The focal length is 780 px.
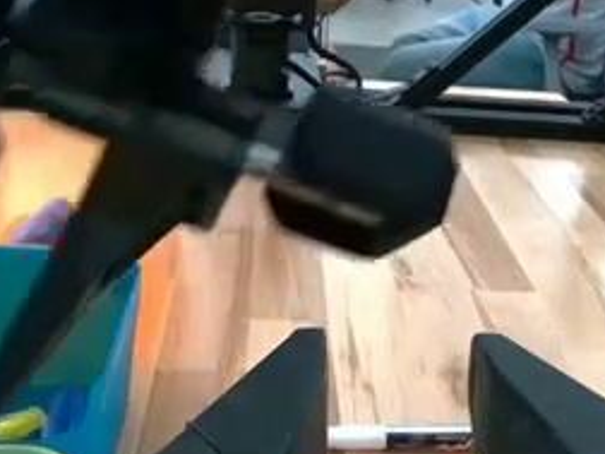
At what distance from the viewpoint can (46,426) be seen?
33.9 cm

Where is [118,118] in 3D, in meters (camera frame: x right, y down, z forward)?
(-0.043, -0.025, 0.184)

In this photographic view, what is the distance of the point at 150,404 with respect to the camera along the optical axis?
1.197 ft

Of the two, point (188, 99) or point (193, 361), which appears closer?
point (188, 99)

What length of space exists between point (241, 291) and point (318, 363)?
1.223ft

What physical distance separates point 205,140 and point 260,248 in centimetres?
33.3

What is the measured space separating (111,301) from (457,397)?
0.172 meters

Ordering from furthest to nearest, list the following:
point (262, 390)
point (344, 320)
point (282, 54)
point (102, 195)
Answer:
point (282, 54)
point (344, 320)
point (102, 195)
point (262, 390)

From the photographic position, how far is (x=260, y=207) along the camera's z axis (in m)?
0.576

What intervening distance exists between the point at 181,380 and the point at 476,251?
9.65 inches

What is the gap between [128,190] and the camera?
0.202 meters

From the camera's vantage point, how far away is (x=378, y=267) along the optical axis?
1.652ft

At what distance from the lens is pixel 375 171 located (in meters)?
0.179

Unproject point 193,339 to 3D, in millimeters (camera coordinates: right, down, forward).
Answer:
(-57, 60, 415)

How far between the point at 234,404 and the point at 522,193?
23.44 inches

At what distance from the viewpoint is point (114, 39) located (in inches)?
6.97

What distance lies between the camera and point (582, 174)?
0.699 meters

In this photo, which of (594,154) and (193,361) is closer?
(193,361)

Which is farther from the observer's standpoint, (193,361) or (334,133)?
(193,361)

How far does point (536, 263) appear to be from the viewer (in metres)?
0.526

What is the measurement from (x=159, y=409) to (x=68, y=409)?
0.131 feet

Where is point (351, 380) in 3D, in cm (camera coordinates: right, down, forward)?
(2.5, 7.7, 39.0)

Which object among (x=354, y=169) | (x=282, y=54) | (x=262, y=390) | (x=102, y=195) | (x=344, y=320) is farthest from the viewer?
(x=282, y=54)
